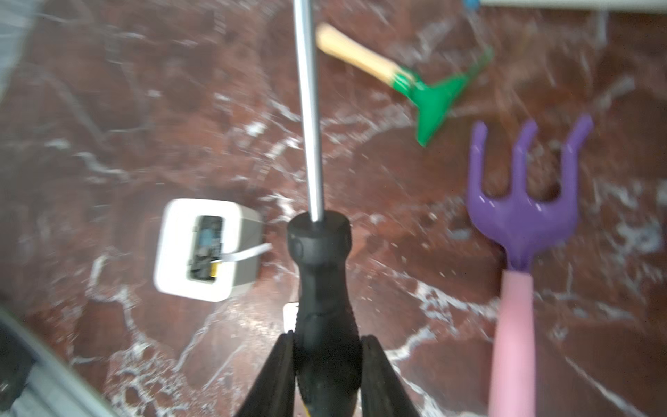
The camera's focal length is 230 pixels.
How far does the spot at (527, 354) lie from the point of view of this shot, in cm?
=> That's 16.1 centimeters.
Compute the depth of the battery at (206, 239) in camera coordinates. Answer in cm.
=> Around 22.9 centimeters.
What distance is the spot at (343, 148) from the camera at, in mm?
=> I'd estimate 240 millimeters.
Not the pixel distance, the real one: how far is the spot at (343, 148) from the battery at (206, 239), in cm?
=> Just about 16.0 centimeters.
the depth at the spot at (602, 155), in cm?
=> I'd estimate 18.3 centimeters.
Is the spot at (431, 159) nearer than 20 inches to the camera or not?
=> Yes
